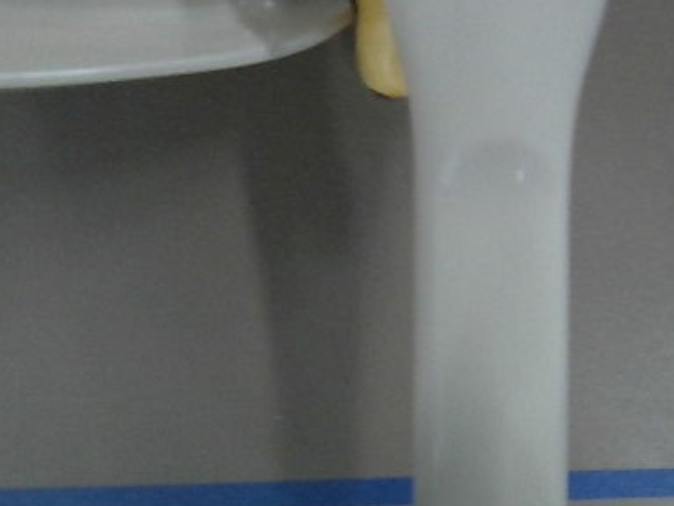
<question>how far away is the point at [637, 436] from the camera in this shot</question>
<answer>In this image, the depth of the point at [637, 436] is roughly 23.5 centimetres.</answer>
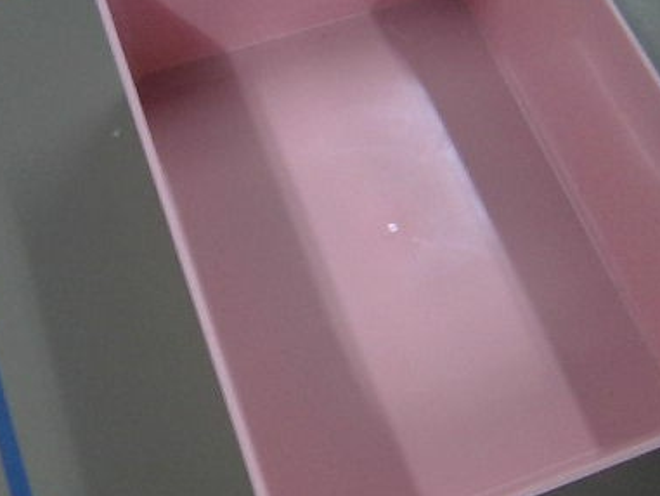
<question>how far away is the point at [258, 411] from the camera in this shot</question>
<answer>In this image, the depth of the point at [258, 411] is roughly 41.5 centimetres.</answer>
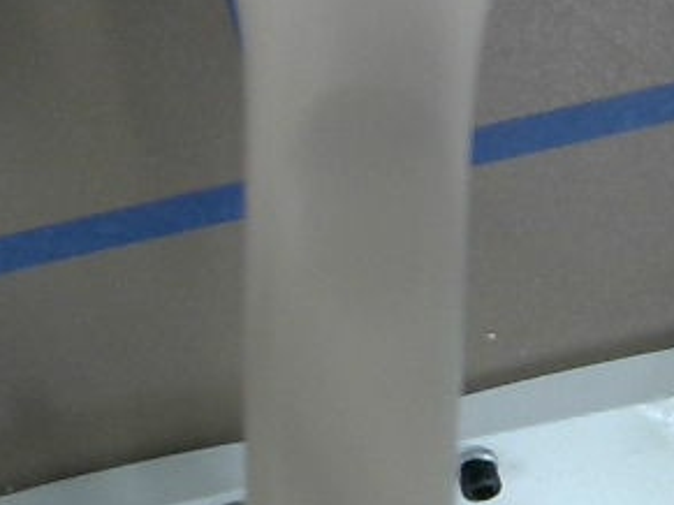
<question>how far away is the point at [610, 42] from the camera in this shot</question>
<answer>In this image, the depth of the point at [610, 42] is roughly 20.3 centimetres.</answer>
